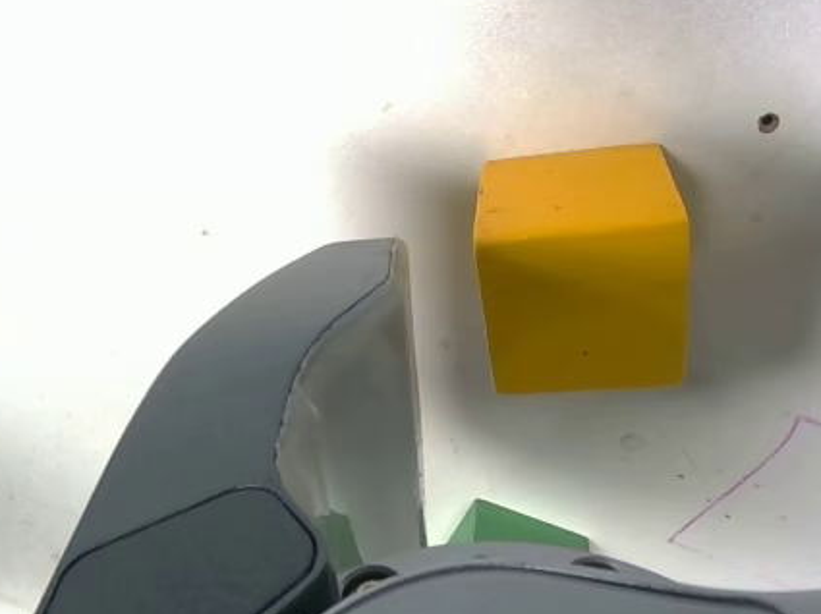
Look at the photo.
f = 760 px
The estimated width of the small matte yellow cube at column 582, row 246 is 4.0 centimetres.
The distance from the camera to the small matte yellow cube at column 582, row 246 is 14.5 centimetres.
